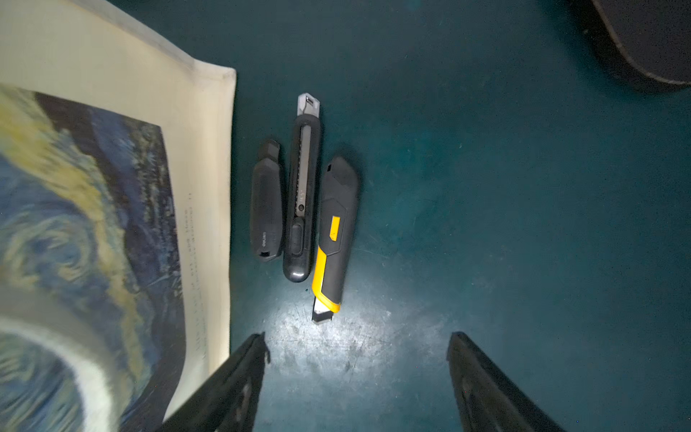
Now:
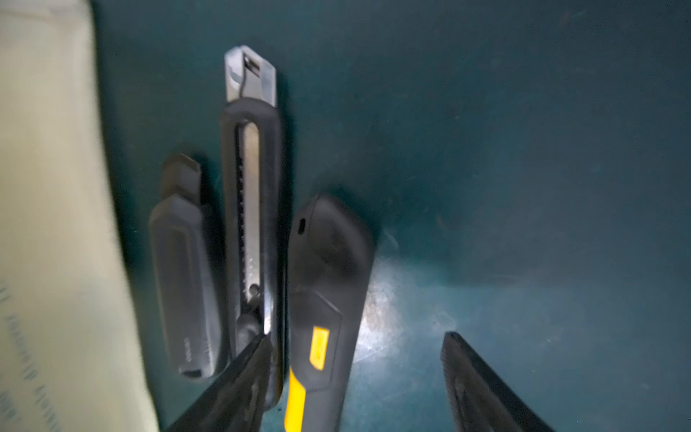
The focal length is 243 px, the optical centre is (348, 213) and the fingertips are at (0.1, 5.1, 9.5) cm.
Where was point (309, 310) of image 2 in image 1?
[331, 208]
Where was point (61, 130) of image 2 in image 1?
[214, 127]
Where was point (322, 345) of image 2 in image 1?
[336, 226]
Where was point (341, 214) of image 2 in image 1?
[347, 163]
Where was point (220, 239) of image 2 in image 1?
[285, 182]
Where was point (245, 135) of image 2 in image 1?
[304, 130]
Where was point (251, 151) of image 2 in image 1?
[306, 137]
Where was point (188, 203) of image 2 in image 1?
[273, 162]
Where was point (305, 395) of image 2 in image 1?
[325, 258]
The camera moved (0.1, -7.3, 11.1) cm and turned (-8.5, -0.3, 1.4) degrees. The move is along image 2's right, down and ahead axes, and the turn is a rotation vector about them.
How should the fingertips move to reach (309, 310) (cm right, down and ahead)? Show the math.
Same point in image 1: (331, 208)
Lens distortion: small
Corrected for the turn = (331, 208) rotated by (8.5, 0.3, -1.4) degrees = (331, 172)
Disparity in y = 172 − 310 = -138 px
Pixels from centre = 172 − 213 = -41 px
Depth = (focal length × move down − pixels from centre × move ahead) / disparity = (243 × (-7.3) − (-41) × 11.1) / (-138) = (-1773.9 − (-455.1)) / (-138) = -1318.8 / (-138) = 9.6 cm
Right of the camera ≈ -1.5 cm
Down from the camera ≈ 3.6 cm
Offset = (right, down, depth) − fingertips = (-1.5, 3.6, 9.6) − (0.1, 5.1, 9.5) = (-1.6, -1.5, 0.1) cm
Would the fingertips close on that exact spot? maybe
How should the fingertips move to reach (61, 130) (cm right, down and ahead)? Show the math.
Same point in image 1: (214, 127)
Lens distortion: small
Corrected for the turn = (214, 127) rotated by (8.5, 0.3, -1.4) degrees = (204, 88)
Disparity in x = 204 − 61 = 143 px
Pixels from centre = 204 − 348 = -144 px
Depth = (focal length × move right − pixels from centre × move ahead) / disparity = (243 × 0.1 − (-144) × 11.1) / 143 = (24.3 − (-1598.4)) / 143 = 1622.7 / 143 = 11.3 cm
Right of the camera ≈ -13.4 cm
Down from the camera ≈ -3.6 cm
Offset = (right, down, depth) − fingertips = (-13.4, -3.6, 11.3) − (0.1, 5.1, 9.5) = (-13.5, -8.7, 1.8) cm
Would the fingertips close on that exact spot? no
